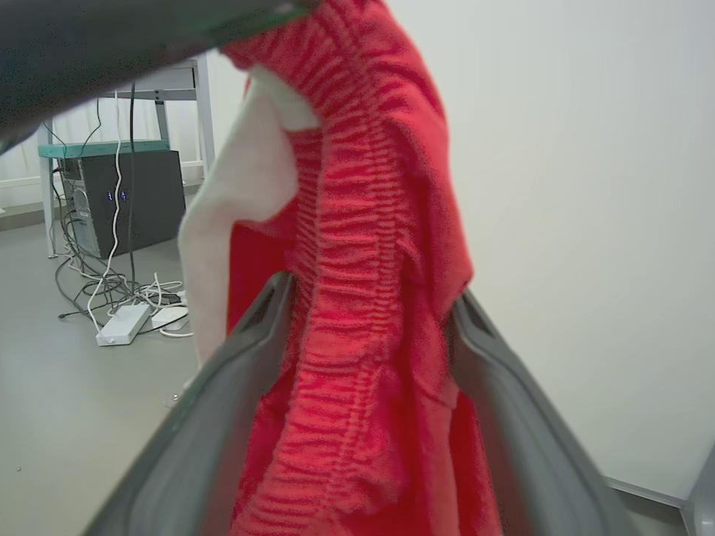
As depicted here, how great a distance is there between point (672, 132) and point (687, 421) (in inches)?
16.74

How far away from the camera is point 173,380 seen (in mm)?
946

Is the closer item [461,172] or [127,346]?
[461,172]

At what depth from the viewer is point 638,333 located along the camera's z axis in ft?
1.67

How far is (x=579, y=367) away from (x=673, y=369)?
12.5cm

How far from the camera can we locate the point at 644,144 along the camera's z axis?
0.44 meters

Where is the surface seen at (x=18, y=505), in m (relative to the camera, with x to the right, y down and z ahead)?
(-0.598, 0.421, 0.624)

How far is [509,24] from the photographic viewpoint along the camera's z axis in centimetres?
46.6

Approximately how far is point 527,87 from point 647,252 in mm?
279

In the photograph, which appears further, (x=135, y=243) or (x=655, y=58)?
(x=135, y=243)

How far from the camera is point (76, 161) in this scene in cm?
144.9

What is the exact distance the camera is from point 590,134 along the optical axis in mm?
463

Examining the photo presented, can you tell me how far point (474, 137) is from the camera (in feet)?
1.74

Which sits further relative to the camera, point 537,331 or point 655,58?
point 537,331

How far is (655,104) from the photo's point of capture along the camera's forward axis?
16.59 inches

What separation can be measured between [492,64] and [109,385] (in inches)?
42.78

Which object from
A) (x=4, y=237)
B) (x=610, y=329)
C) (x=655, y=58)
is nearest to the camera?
(x=655, y=58)

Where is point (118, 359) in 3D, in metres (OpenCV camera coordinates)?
(-0.666, 0.256, 1.020)

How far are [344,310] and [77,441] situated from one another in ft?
3.15

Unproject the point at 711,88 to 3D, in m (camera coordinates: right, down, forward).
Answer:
(0.416, -0.211, 0.391)

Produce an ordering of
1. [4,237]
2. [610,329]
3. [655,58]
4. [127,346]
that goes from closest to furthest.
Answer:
[655,58] < [610,329] < [127,346] < [4,237]

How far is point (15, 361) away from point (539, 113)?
139.3 centimetres

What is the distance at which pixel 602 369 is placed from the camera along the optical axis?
0.55m
